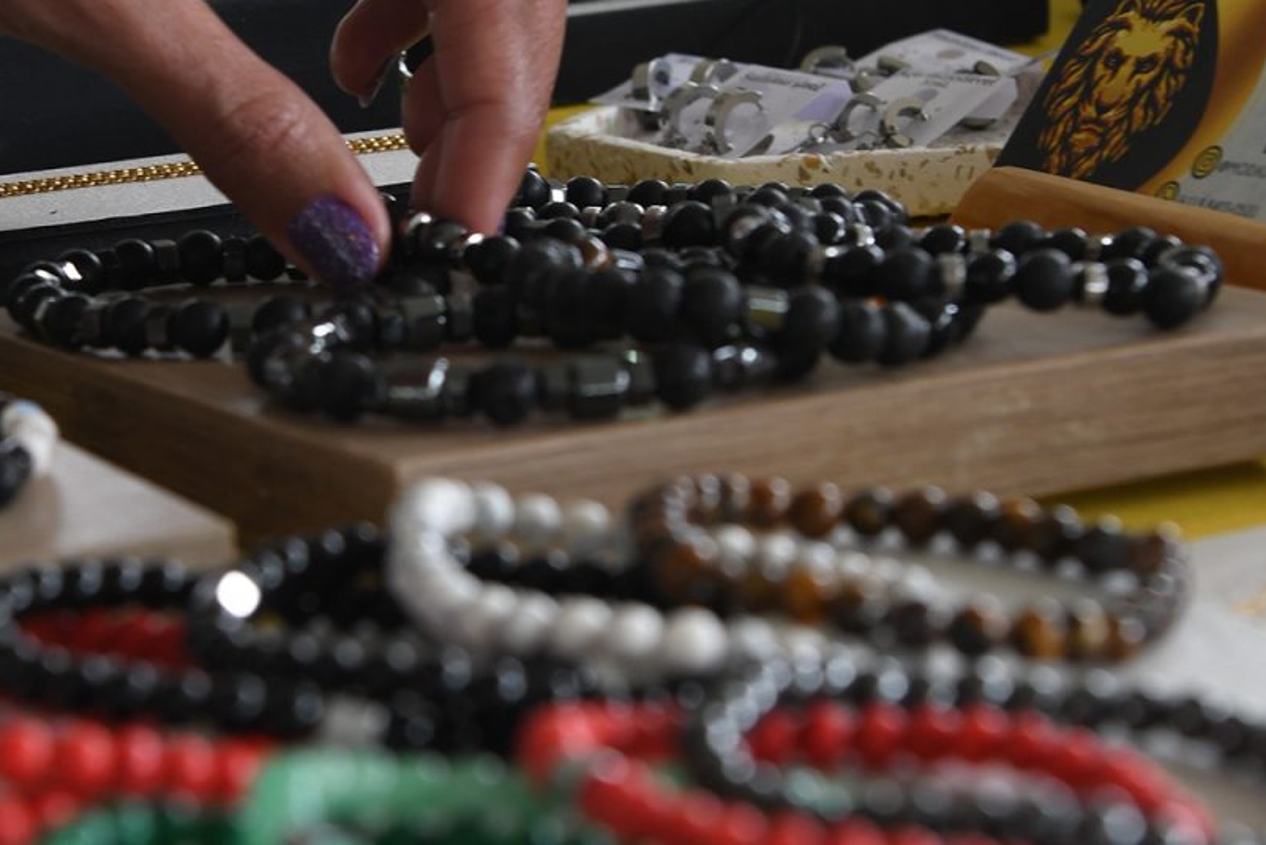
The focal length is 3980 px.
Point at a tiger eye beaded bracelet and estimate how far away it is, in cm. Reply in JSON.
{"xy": [922, 520], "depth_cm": 55.4}
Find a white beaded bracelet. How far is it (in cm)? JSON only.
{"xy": [551, 615], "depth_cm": 50.4}
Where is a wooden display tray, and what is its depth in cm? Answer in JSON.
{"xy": [810, 435], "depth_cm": 58.5}
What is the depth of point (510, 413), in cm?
57.2
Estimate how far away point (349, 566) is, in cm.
53.7
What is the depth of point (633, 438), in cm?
57.2
